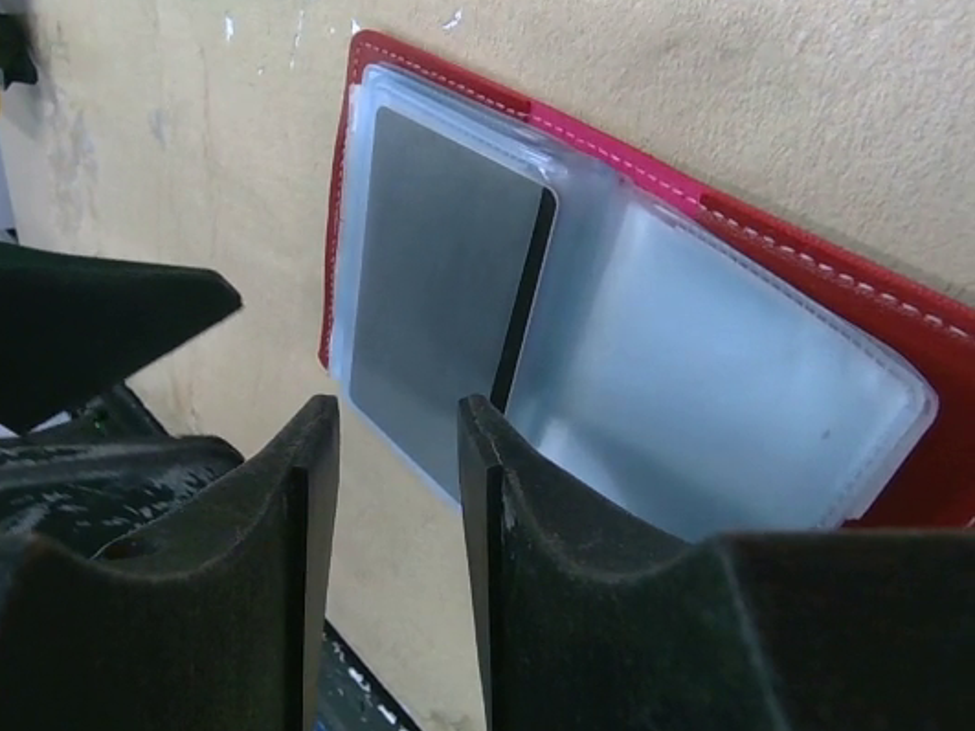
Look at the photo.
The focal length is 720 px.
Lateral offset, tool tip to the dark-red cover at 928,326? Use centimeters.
7.5 right
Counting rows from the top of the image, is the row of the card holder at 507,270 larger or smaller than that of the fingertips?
smaller
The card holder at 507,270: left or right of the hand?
right
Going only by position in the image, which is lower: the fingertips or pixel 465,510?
pixel 465,510
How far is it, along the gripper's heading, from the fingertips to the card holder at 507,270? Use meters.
0.018
